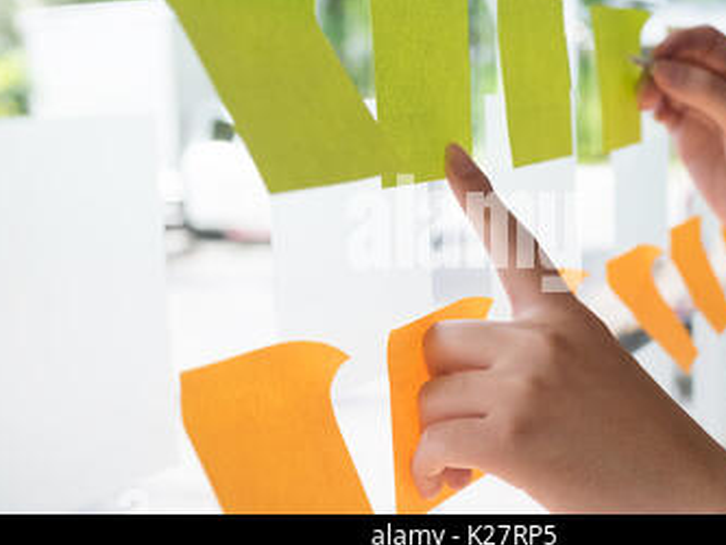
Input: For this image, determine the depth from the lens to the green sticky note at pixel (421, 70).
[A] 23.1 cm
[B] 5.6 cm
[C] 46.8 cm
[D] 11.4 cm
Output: C
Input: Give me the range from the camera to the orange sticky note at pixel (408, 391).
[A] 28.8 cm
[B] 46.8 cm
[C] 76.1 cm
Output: B
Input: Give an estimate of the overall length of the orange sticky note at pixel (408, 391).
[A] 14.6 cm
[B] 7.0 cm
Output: B
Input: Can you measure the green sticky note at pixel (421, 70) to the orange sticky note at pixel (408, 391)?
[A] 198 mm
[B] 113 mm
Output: B
